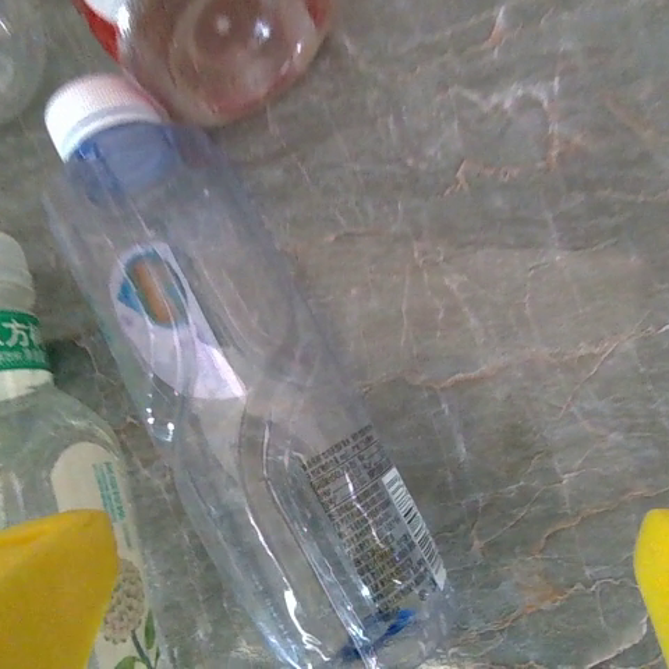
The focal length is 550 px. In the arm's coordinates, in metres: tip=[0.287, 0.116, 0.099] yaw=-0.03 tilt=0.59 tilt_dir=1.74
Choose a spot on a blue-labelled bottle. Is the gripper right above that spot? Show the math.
Blue-labelled bottle: pixel (301, 508)
Where the gripper would land: (401, 483)
Gap right in the picture: about -0.025 m
Gap up in the picture: about -0.006 m
Picture right, in the arm's axes = (cos(yaw), sin(yaw)) = (cos(-0.03), sin(-0.03)) = (1.000, -0.030)
Picture up, in the arm's axes = (-sin(yaw), cos(yaw)) = (0.030, 1.000)
Move = gap right * picture right + gap up * picture up = -0.025 * (1.000, -0.030) + (-0.006) * (0.030, 1.000) = (-0.025, -0.005) m
New position = tip + move = (0.287, 0.116) + (-0.025, -0.005) = (0.262, 0.111) m
Length of the move = sqrt((-0.025)^2 + (-0.005)^2) = 0.025 m
Lined up (within 0.02 m)? 0.025 >= 0.02, so no
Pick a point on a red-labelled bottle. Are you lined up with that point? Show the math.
Red-labelled bottle: pixel (215, 59)
Where the gripper would land: (401, 483)
Gap right in the picture: about -0.056 m
Gap up in the picture: about 0.125 m
Picture right, in the arm's axes = (cos(yaw), sin(yaw)) = (cos(-0.03), sin(-0.03)) = (1.000, -0.030)
Picture up, in the arm's axes = (-sin(yaw), cos(yaw)) = (0.030, 1.000)
Move = gap right * picture right + gap up * picture up = -0.056 * (1.000, -0.030) + 0.125 * (0.030, 1.000) = (-0.052, 0.127) m
New position = tip + move = (0.287, 0.116) + (-0.052, 0.127) = (0.235, 0.243) m
Length of the move = sqrt((-0.052)^2 + 0.127^2) = 0.137 m
Lined up (within 0.02 m)? 0.137 >= 0.02, so no
